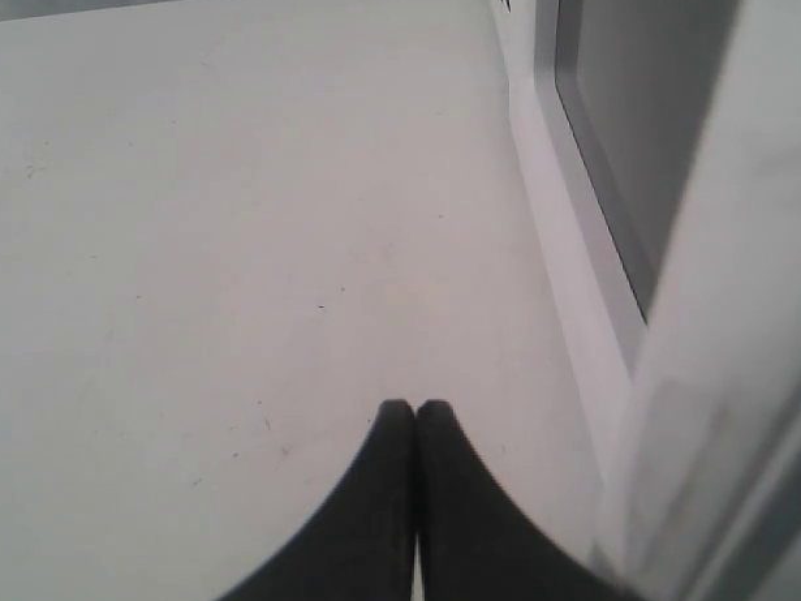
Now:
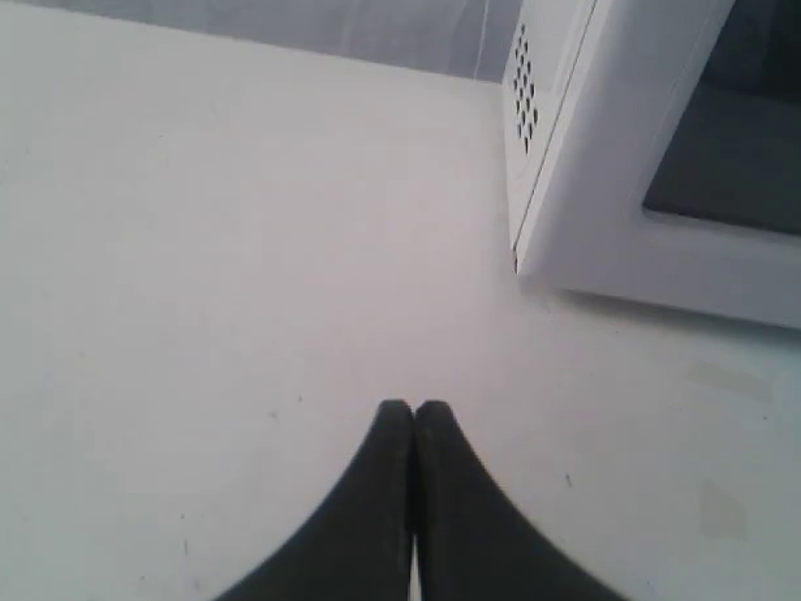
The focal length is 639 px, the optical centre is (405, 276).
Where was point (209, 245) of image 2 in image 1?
[224, 179]
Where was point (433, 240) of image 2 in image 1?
[436, 121]
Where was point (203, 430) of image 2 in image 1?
[257, 332]
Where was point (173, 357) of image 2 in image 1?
[215, 280]
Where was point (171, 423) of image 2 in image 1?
[226, 332]
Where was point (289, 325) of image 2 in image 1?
[314, 228]
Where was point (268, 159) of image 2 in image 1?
[261, 90]
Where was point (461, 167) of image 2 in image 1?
[452, 47]
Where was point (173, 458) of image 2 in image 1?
[236, 359]
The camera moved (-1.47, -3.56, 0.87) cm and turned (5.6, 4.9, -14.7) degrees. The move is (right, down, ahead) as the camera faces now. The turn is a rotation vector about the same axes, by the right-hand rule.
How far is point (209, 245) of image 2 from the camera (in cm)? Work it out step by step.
In image 1: (224, 179)
Lens distortion: small
With the camera's turn undone = (224, 179) rotated by (-5.6, -4.9, 14.7) degrees = (190, 190)
Parallax in y = 190 - 245 = -55 px
Pixels from centre = 190 - 276 = -86 px
Depth = (focal length * move down - pixels from centre * move ahead) / parallax = (639 * (-3.56) - (-86) * 0.87) / (-55) = (-2274.84 - (-74.82)) / (-55) = -2200.02 / (-55) = 40.0 cm
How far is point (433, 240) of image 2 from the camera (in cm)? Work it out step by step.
In image 1: (436, 121)
Lens distortion: small
With the camera's turn undone = (436, 121) rotated by (-5.6, -4.9, 14.7) degrees = (411, 191)
Parallax in y = 191 - 240 = -49 px
Pixels from centre = 191 - 276 = -85 px
Depth = (focal length * move down - pixels from centre * move ahead) / parallax = (639 * (-3.56) - (-85) * 0.87) / (-49) = (-2274.84 - (-73.95)) / (-49) = -2200.89 / (-49) = 44.9 cm
